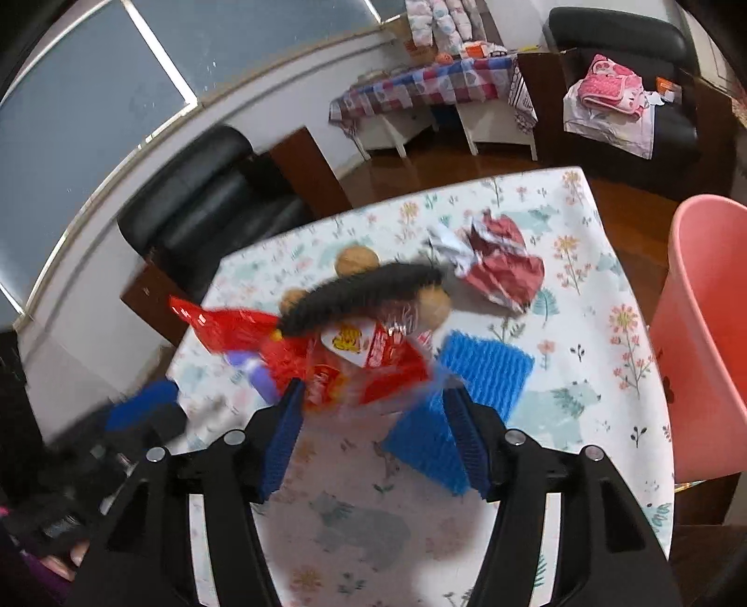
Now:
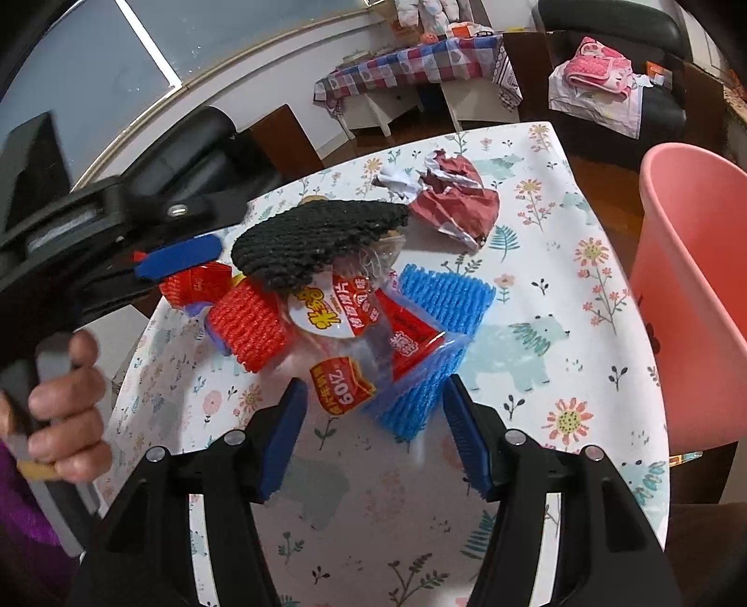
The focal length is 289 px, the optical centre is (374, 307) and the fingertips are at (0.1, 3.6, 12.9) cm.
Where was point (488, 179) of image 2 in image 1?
[527, 234]
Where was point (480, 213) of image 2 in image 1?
[527, 282]
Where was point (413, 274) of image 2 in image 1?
[458, 340]
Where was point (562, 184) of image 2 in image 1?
[597, 244]
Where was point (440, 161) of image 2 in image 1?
[488, 223]
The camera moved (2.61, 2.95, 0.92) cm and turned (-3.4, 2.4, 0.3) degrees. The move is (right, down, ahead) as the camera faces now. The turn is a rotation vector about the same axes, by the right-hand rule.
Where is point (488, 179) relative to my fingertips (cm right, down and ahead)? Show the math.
Same point in image 1: (527, 234)
Lens distortion: too large to triangulate
Estimated depth: about 20.5 cm
Right of the camera: about 9.3 cm
Down from the camera: about -10.5 cm
Offset = (right, down, depth) - fingertips = (9.3, -10.5, 20.5) - (0.1, 3.6, 12.9) = (9.2, -14.1, 7.6) cm
Between the fingers? no
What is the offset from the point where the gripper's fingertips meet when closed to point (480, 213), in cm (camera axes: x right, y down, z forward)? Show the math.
Same point in image 1: (527, 282)
Lens distortion: too large to triangulate
Estimated depth: about 15.1 cm
Right of the camera: about 6.0 cm
Down from the camera: about -5.4 cm
Offset = (right, down, depth) - fingertips = (6.0, -5.4, 15.1) - (0.1, 3.6, 12.9) = (5.9, -9.0, 2.2) cm
Between the fingers? no
